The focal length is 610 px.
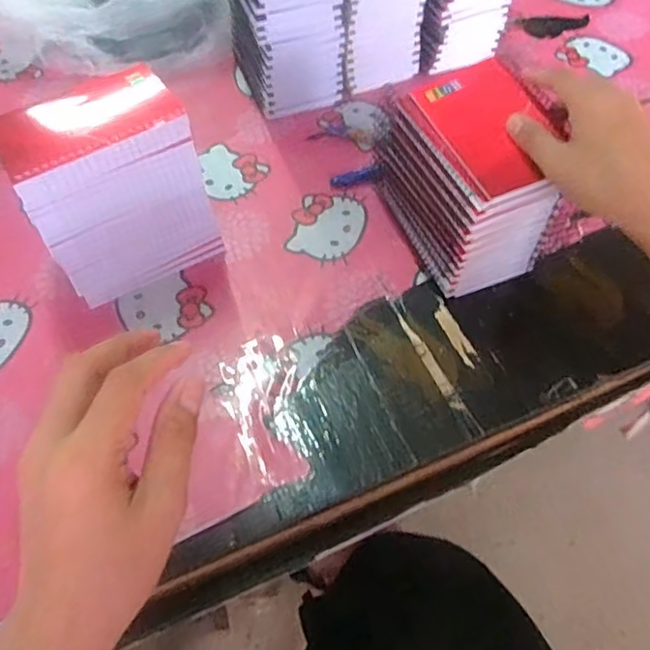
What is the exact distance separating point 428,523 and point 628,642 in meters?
0.428

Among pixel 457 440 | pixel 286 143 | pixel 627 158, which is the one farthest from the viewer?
pixel 286 143

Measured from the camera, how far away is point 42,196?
1.395ft

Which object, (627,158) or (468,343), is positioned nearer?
(627,158)

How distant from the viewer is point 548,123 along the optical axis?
44.4 cm

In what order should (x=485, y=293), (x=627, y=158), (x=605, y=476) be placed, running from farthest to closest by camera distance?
(x=605, y=476), (x=485, y=293), (x=627, y=158)

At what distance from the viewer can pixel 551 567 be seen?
1.319 m

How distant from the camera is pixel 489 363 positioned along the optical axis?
51.0cm

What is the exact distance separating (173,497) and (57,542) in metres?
0.049

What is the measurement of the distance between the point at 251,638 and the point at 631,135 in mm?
1153

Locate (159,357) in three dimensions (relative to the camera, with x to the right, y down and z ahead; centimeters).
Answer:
(-8.3, 1.4, 30.7)

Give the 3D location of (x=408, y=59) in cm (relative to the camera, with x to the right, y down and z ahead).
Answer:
(9.7, -31.1, 68.0)

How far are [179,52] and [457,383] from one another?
503 millimetres

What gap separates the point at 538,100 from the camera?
46.1 cm

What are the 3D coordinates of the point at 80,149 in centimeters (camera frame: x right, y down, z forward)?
(-17.6, -12.8, 42.8)

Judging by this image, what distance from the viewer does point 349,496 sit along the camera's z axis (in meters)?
0.461

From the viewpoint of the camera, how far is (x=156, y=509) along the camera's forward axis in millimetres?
281

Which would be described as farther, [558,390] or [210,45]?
[210,45]

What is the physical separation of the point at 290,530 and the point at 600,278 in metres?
0.344

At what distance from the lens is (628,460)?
1.357 metres

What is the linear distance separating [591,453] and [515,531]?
9.53 inches

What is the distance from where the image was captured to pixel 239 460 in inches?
18.42

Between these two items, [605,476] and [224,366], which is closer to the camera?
[224,366]
